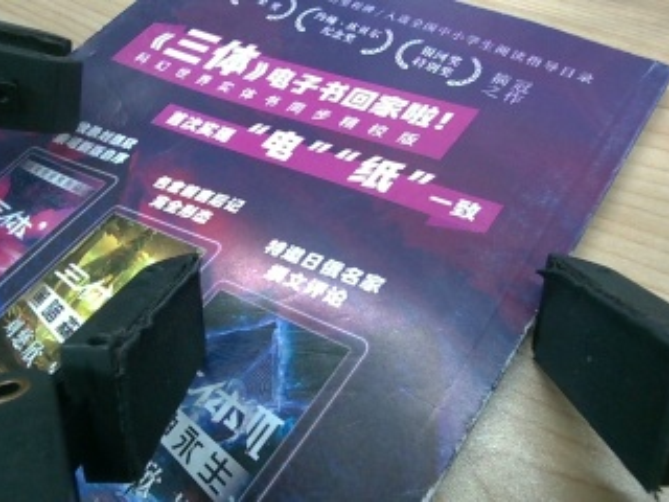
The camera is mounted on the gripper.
real distance the point at [360, 425] to the point at [615, 362] (cm): 4.8
estimated 3D distance, the point at [157, 423] to the point at [57, 38] (cm): 16.2
Euclidean the point at [277, 160]–the point at [159, 431] (cm): 8.5
range to the point at [157, 423] (cm): 7.0
the point at [57, 38] camera depth (cm): 16.7
farther from camera (the point at [159, 431] vs the point at [277, 160]): point at [277, 160]
lens-to-point at [615, 362] distance (cm): 6.9
camera range to the point at [360, 425] (cm): 9.3
